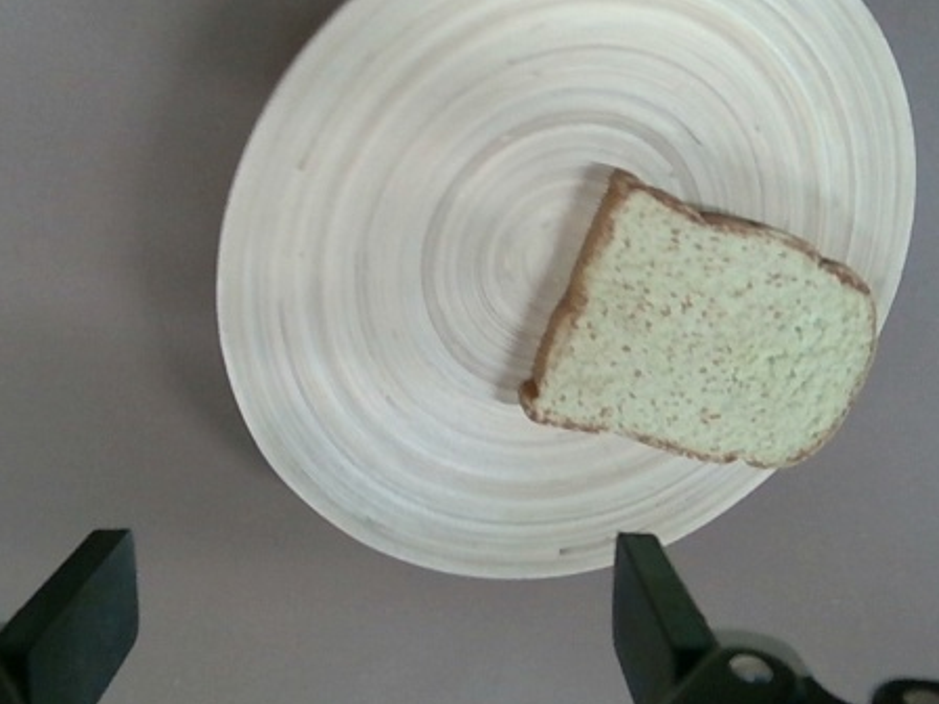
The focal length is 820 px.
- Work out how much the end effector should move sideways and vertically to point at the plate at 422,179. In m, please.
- Right by 0.009m and up by 0.085m.
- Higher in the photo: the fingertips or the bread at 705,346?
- The bread at 705,346.
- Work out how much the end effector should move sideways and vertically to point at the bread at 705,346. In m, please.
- Right by 0.137m and up by 0.011m.
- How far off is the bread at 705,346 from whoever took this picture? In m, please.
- 0.368m.
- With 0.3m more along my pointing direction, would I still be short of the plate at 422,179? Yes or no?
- No.
